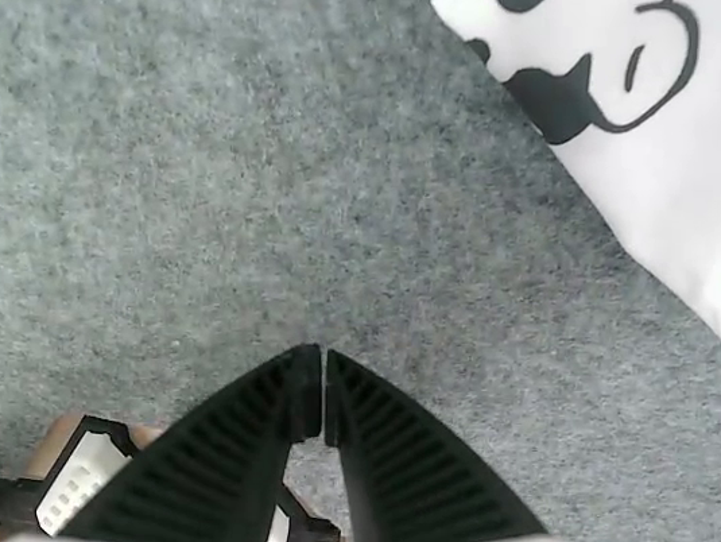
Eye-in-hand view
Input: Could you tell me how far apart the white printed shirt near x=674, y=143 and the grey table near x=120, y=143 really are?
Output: Just about 15.4 cm.
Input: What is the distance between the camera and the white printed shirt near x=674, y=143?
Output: Looks like 14.0 cm.
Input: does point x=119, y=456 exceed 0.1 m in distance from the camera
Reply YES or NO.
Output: YES
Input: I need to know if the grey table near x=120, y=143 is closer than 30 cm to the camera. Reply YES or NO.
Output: YES
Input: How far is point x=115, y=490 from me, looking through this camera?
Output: Maybe 8.7 cm.
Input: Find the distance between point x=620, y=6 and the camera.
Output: Looks like 12.2 cm.
